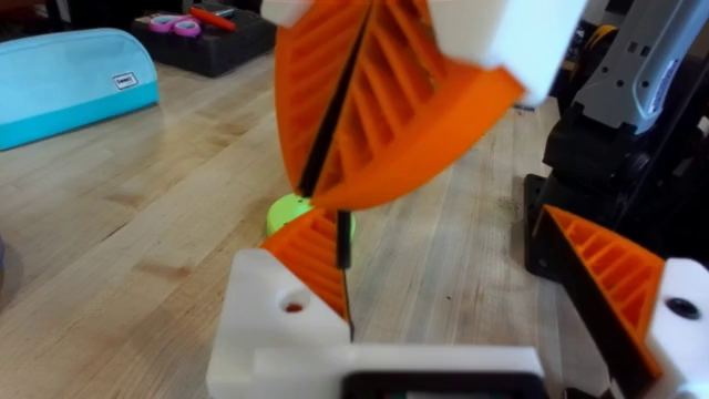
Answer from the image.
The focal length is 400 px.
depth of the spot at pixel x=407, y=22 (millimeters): 109
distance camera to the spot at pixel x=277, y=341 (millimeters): 92
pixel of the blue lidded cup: Blue lidded cup not visible.
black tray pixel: x=205, y=32
